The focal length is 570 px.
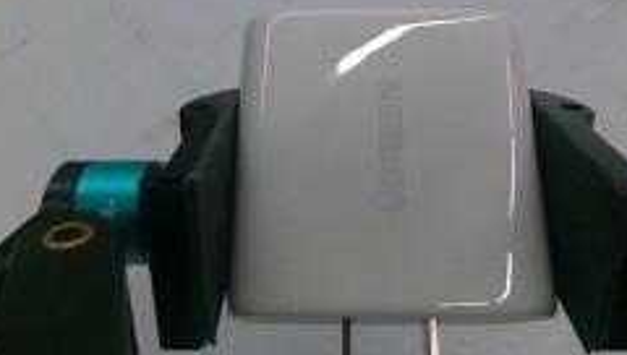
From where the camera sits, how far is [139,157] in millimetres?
219

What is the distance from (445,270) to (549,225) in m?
0.019

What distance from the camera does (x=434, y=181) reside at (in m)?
0.092

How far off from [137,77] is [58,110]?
1.33 inches

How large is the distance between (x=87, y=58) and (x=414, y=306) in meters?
0.202

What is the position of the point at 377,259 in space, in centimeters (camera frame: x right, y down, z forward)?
(1.0, 1.3, 9.0)

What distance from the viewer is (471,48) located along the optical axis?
0.322ft

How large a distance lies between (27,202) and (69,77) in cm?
5.6

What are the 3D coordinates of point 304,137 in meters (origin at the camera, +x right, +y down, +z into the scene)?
(-0.001, -0.007, 0.096)

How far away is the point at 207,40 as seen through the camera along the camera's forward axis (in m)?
0.240

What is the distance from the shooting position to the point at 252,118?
0.321 feet

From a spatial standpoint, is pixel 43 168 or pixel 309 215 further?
pixel 43 168

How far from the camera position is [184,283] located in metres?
0.080

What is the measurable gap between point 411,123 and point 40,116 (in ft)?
0.613

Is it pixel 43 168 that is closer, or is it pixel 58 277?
pixel 58 277

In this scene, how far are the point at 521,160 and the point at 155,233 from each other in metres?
0.058

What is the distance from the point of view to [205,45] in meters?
0.238

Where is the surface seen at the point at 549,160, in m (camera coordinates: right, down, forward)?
(0.039, -0.003, 0.091)

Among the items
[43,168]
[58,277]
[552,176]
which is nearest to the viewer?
[58,277]

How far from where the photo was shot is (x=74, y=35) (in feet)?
0.812

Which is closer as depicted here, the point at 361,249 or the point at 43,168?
the point at 361,249

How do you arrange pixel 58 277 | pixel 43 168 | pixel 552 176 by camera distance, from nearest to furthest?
1. pixel 58 277
2. pixel 552 176
3. pixel 43 168

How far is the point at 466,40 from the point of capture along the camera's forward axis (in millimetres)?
99
